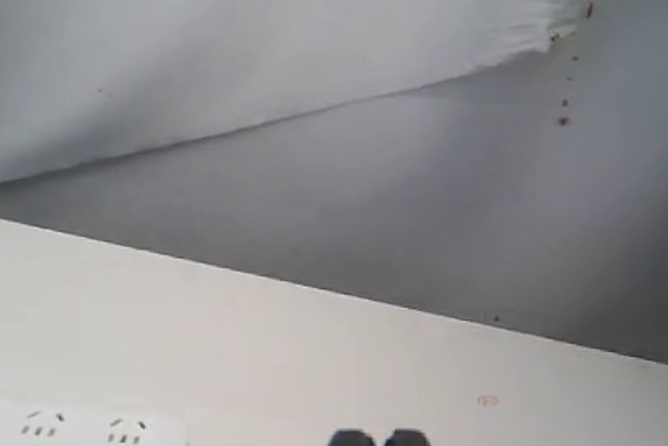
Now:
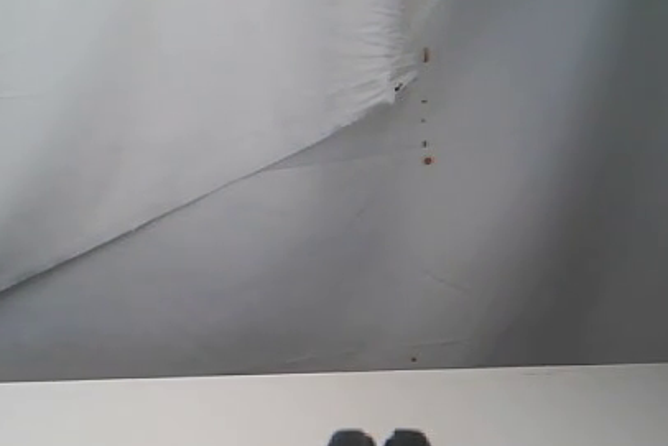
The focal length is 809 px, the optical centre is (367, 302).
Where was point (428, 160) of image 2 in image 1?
[564, 121]
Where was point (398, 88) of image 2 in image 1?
[554, 38]
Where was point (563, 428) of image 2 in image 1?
[643, 419]
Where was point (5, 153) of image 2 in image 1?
[152, 24]
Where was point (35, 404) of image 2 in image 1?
[134, 272]
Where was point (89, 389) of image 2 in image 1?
[186, 271]
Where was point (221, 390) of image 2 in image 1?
[310, 302]
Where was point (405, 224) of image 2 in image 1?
[524, 181]
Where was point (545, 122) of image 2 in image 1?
out of view
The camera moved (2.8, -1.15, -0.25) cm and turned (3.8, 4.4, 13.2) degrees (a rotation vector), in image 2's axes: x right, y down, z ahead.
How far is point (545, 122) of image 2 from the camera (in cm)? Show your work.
In image 1: out of view, so can't triangulate
Depth ≈ 75.4 cm
